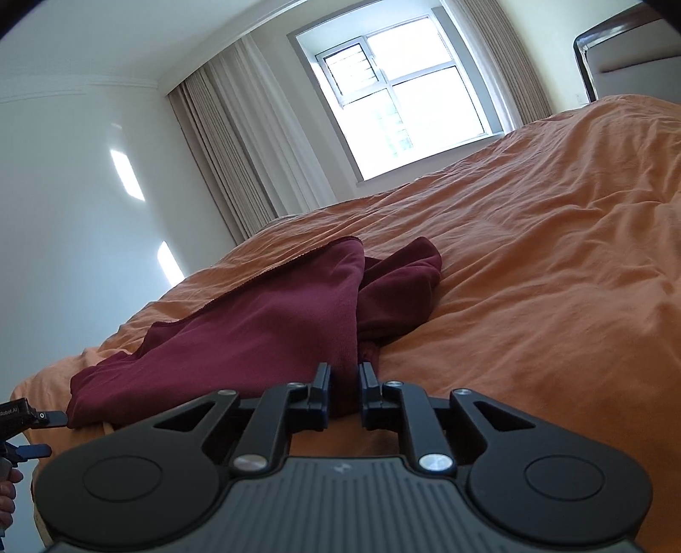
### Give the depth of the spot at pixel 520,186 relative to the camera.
0.40 m

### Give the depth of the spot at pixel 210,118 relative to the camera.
2.53 m

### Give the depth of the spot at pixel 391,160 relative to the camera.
2.87 m

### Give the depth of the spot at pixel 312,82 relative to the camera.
2.36 m

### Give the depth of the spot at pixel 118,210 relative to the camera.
1.78 m

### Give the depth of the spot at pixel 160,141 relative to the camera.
2.28 m

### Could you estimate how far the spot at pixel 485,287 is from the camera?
0.22 m

